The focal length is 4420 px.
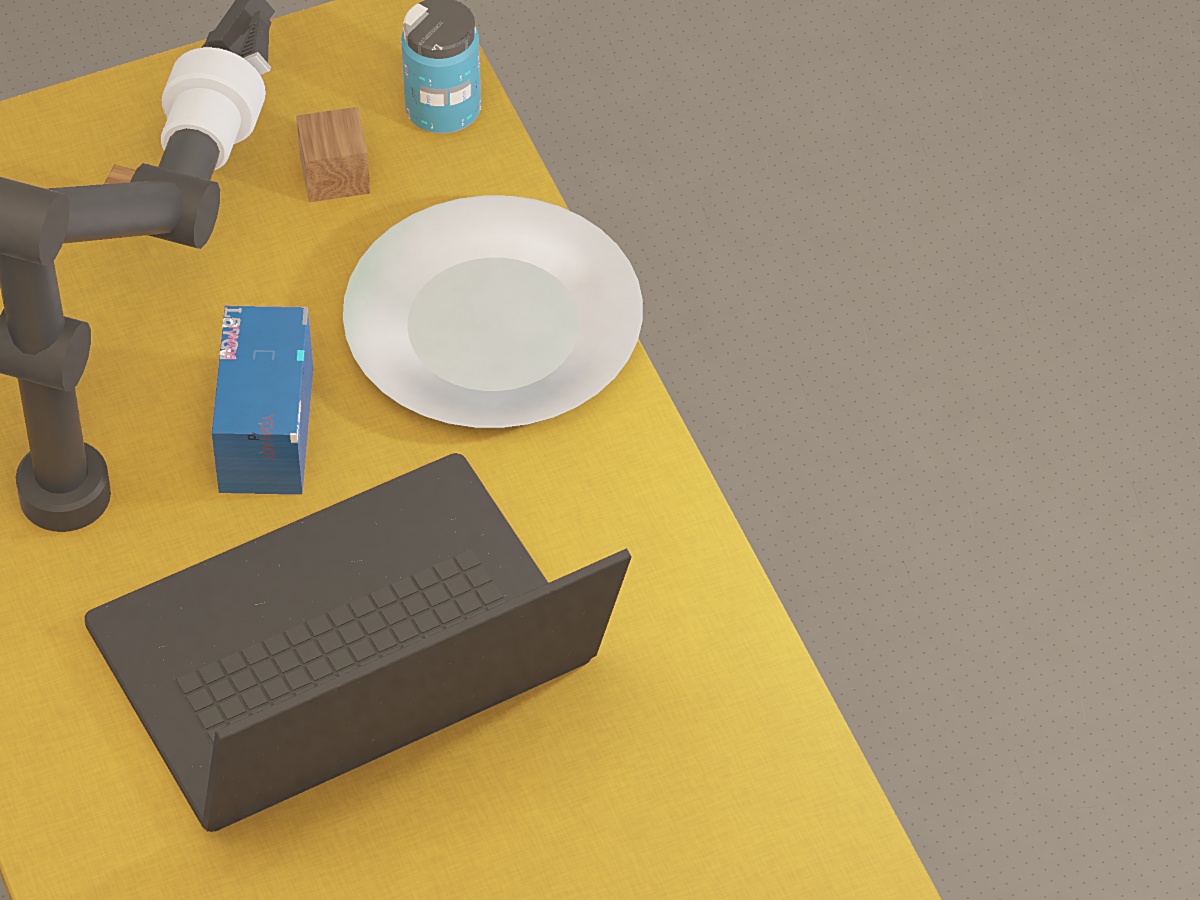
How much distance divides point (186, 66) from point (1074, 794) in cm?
125.1

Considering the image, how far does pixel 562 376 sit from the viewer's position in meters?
3.67

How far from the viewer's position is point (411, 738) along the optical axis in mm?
3446

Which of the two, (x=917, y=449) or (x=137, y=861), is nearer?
(x=137, y=861)

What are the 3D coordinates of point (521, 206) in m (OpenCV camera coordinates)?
(-0.067, -0.208, 3.765)

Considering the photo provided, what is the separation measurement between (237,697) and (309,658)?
66 mm

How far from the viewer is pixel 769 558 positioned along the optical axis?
4.51 meters

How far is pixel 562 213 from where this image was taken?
3.76 meters

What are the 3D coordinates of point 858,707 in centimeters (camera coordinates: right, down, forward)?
(25.8, 25.7, 440.1)

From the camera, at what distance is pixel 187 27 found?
16.287ft

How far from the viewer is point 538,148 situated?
4853 millimetres

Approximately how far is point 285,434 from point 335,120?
36.2 centimetres

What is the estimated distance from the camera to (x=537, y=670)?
3451mm

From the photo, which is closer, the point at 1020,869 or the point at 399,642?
the point at 399,642

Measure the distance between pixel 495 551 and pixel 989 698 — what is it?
3.245ft

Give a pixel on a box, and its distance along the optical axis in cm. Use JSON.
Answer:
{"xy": [263, 400], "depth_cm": 356.1}

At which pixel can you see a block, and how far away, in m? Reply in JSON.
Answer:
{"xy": [237, 24], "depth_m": 3.711}

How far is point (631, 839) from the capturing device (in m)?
3.40
